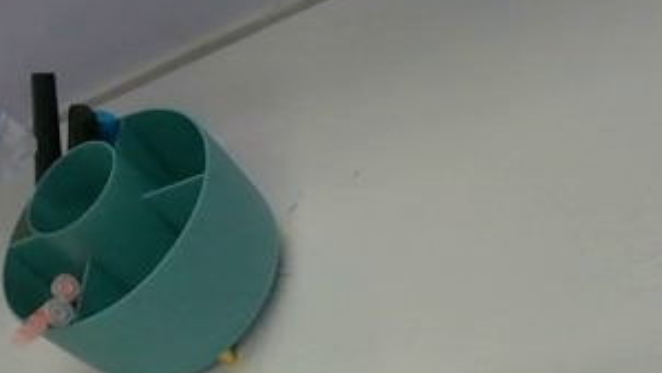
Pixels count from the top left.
From the image, the width of the teal organizer at (177, 303) is estimated at 0.13 m.
